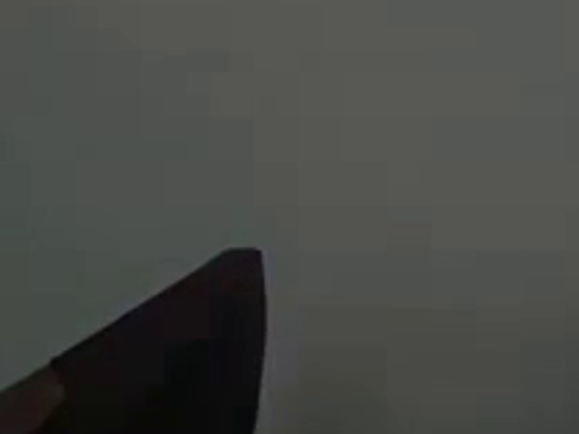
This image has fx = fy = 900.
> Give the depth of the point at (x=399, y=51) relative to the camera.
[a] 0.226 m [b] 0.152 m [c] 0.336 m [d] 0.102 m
b
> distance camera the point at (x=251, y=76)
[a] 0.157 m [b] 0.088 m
a
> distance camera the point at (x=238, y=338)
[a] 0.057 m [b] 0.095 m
b
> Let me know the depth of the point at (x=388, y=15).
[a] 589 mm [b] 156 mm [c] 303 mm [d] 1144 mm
b
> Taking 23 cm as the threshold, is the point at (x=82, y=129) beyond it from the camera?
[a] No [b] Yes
a
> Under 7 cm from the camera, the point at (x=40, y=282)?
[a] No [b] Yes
a
